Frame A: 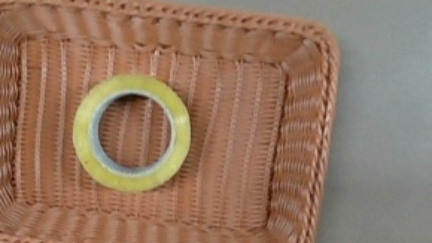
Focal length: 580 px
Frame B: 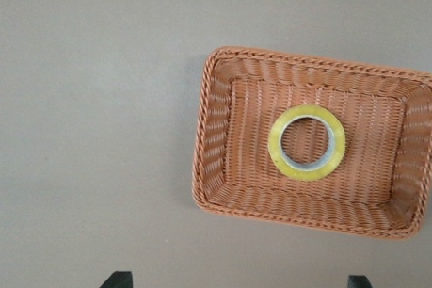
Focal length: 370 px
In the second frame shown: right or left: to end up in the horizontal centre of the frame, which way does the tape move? left
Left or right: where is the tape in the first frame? left
